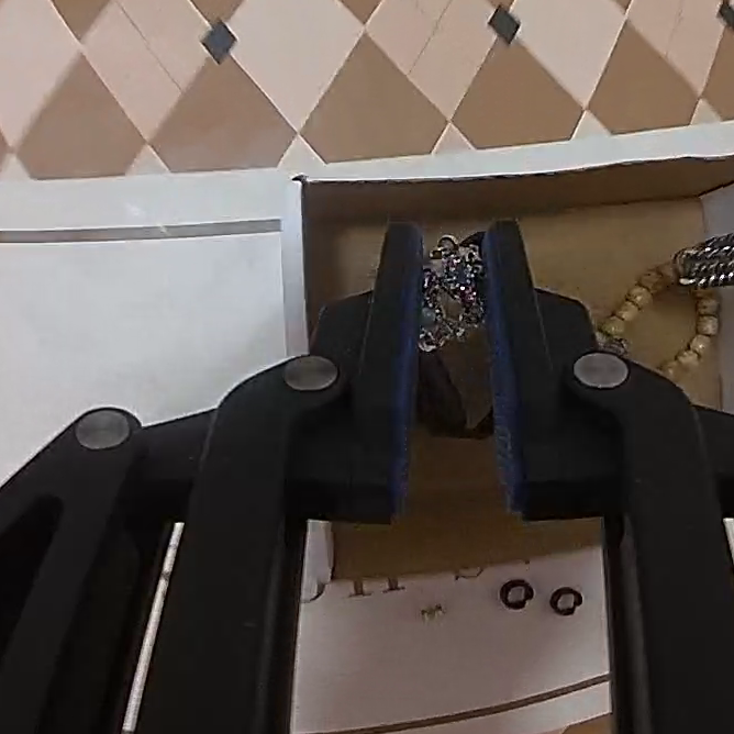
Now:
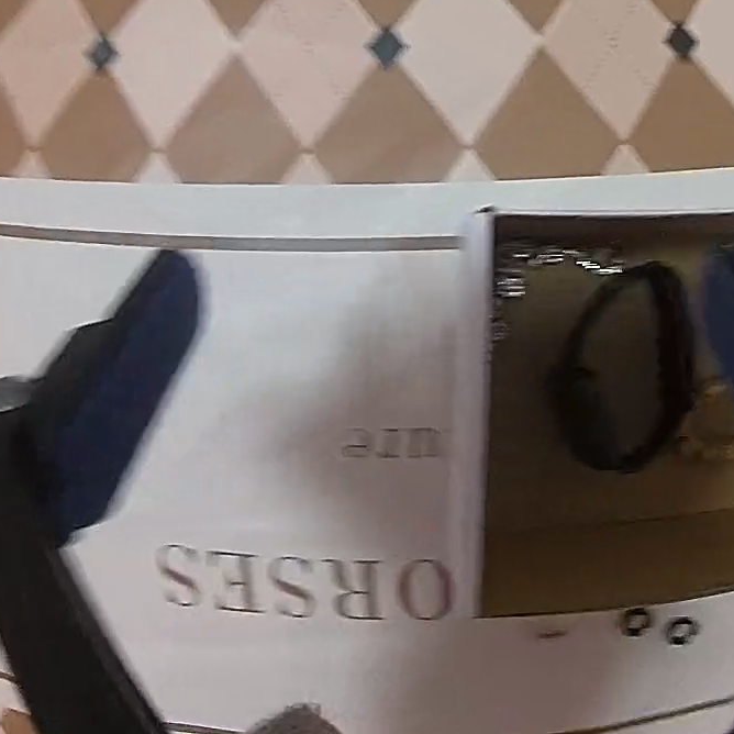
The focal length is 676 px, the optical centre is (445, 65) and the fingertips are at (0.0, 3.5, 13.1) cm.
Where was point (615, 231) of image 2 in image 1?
[438, 206]
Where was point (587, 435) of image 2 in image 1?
[431, 405]
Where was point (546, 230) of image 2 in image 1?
[368, 205]
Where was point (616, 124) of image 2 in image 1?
[441, 105]
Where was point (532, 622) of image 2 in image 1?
[407, 597]
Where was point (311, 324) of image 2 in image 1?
[153, 309]
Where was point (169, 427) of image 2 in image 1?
[34, 419]
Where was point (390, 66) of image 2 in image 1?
[223, 59]
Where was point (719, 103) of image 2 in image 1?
[545, 82]
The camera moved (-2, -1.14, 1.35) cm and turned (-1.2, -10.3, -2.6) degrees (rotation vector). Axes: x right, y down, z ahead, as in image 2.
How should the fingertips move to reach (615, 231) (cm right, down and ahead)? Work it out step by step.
In image 1: (438, 206)
Lens distortion: too large to triangulate
Depth: about 21.3 cm
Right of the camera: about 5.6 cm
Down from the camera: about 5.5 cm
Offset = (right, down, depth) - fingertips = (5.6, 5.5, 21.3) - (0.0, 3.5, 13.1) = (5.6, 2.0, 8.2) cm
Would the fingertips close on that exact spot? no
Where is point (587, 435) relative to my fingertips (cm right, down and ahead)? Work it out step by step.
In image 1: (431, 405)
Lens distortion: too large to triangulate
Depth: about 20.5 cm
Right of the camera: about 4.9 cm
Down from the camera: about 12.8 cm
Offset = (right, down, depth) - fingertips = (4.9, 12.8, 20.5) - (0.0, 3.5, 13.1) = (4.9, 9.3, 7.4) cm
Would the fingertips close on that exact spot? no
